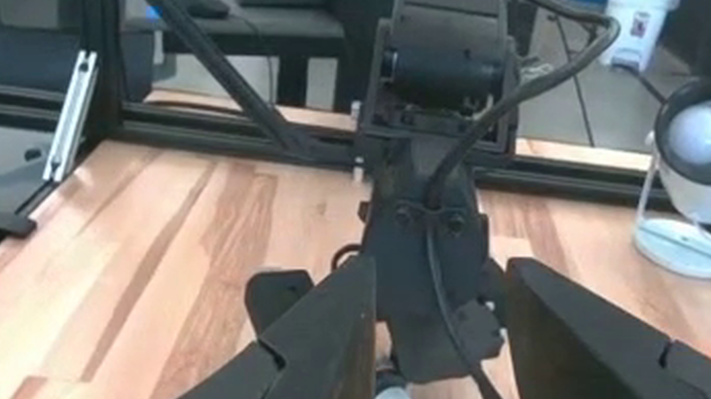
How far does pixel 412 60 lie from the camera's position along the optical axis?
35.0 cm

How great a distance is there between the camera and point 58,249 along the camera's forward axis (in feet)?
1.975

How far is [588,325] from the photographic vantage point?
3.10 inches

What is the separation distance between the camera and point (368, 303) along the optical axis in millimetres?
90

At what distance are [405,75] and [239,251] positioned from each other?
32.9cm

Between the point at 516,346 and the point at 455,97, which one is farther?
the point at 455,97

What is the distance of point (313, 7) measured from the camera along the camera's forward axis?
119.8 cm

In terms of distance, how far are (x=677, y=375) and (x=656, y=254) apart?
694mm

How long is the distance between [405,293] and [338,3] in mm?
900

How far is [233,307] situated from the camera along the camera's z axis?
0.561 metres

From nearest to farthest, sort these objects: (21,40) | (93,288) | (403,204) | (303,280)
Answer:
(403,204)
(303,280)
(93,288)
(21,40)

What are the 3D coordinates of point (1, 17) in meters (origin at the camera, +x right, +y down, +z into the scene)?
(-1.077, -0.554, 2.035)

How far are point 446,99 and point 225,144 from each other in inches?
19.01

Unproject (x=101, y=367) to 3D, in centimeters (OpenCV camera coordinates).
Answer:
(-18.0, 11.8, 48.6)

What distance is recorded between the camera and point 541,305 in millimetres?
88

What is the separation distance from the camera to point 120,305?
545 mm

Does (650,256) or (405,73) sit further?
(650,256)

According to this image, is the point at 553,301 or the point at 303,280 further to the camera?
the point at 303,280

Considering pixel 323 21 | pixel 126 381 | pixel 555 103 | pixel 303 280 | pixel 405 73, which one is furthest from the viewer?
pixel 555 103

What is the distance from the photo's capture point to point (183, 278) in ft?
1.925

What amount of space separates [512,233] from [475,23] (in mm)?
395

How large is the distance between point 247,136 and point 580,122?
9.458ft

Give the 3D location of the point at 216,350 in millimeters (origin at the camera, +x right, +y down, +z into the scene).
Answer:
(-104, 113, 513)
